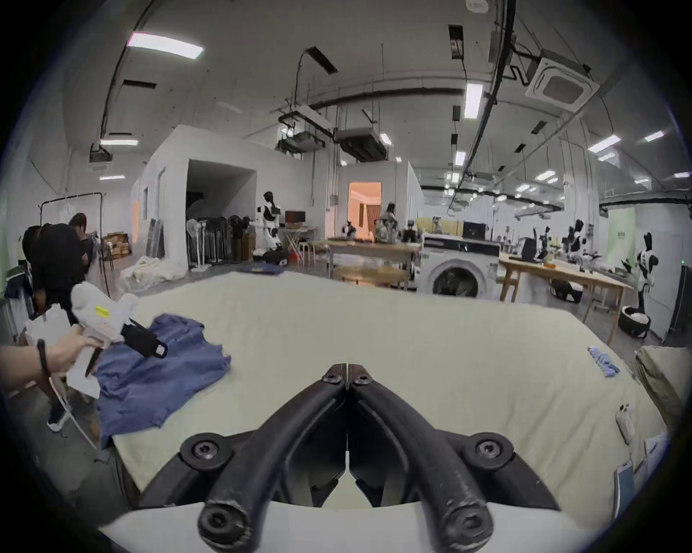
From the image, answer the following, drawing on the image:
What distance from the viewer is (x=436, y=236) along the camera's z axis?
138.5 cm

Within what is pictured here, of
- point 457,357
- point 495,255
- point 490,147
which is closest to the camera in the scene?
point 457,357

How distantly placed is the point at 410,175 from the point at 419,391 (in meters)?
6.942

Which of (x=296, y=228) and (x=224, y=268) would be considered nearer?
(x=224, y=268)

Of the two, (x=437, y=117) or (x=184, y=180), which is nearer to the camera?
(x=184, y=180)

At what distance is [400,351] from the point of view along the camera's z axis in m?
0.512

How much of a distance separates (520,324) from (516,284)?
1953 millimetres

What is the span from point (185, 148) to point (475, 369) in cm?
505.5

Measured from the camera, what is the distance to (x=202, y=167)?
11.783 ft

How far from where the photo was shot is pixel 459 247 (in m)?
1.300

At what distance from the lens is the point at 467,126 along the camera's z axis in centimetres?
551.9

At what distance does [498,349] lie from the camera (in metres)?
0.480

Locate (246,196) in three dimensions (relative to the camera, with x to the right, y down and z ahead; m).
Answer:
(-2.680, -2.182, 4.853)

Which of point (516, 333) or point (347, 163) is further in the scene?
point (347, 163)

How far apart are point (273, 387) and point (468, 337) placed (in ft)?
1.902

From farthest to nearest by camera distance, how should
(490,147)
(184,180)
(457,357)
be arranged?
1. (490,147)
2. (184,180)
3. (457,357)

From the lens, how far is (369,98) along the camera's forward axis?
3207 mm

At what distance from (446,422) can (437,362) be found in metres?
0.190

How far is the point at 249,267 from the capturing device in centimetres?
120.9

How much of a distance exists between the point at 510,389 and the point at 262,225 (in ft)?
13.912

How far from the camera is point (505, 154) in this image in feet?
18.592

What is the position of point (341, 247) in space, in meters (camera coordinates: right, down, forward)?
(-0.038, -0.255, 1.772)

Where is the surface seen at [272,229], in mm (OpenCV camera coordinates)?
(-1493, -963, 3940)
